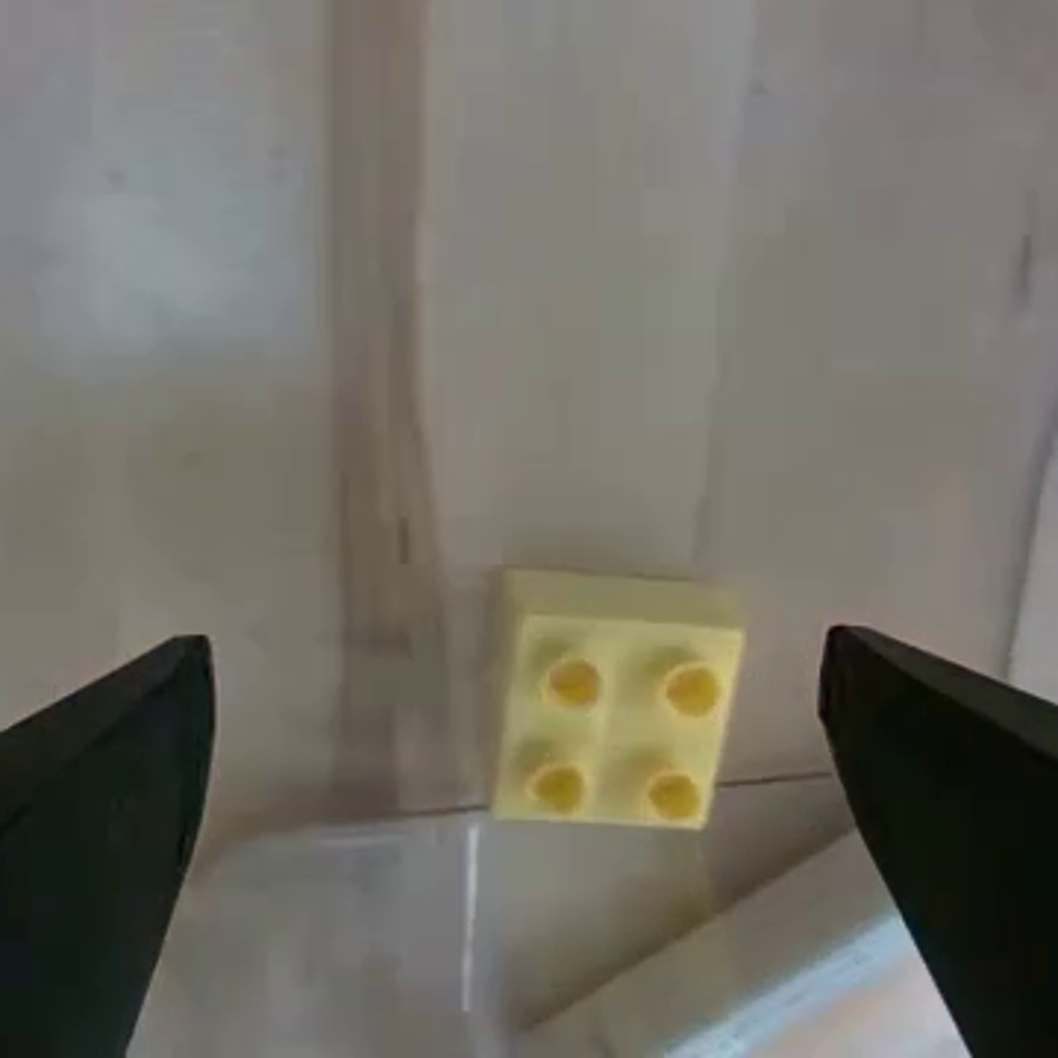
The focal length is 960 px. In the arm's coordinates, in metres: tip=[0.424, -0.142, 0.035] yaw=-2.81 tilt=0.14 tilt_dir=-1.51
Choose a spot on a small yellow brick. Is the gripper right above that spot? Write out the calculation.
Small yellow brick: pixel (621, 645)
Where the gripper would land: (505, 572)
Error right in the image ≈ 0.016 m
Error up in the image ≈ -0.008 m
Image right, in the arm's axes = (cos(yaw), sin(yaw)) = (cos(-2.81), sin(-2.81)) = (-0.946, -0.326)
Image up, in the arm's axes = (-sin(yaw), cos(yaw)) = (0.326, -0.946)
Move = error right × image right + error up × image up = 0.016 × (-0.946, -0.326) + (-0.008) × (0.326, -0.946) = (-0.018, 0.002) m
New position = tip + move = (0.424, -0.142) + (-0.018, 0.002) = (0.406, -0.140) m
Distance to move = √((-0.018)² + 0.002²) = 0.018 m
Lined up (within 0.02 m)? 0.018 < 0.02, so yes
